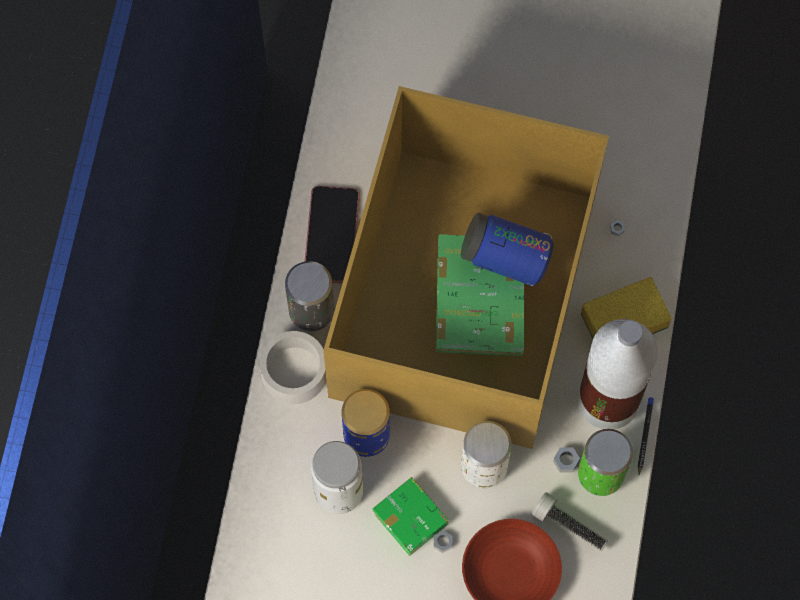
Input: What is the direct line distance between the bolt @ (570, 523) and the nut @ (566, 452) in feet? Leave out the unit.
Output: 0.3
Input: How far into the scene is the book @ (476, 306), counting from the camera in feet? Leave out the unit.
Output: 10.0
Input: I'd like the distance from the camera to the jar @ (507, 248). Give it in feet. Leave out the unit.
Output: 9.9
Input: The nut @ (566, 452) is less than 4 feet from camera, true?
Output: No.
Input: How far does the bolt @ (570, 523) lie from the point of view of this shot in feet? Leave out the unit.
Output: 9.9
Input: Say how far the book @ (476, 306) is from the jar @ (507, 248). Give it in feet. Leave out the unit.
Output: 0.3
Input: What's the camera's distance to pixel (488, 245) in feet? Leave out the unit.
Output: 9.9
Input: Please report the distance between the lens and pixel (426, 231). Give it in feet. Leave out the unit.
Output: 10.5
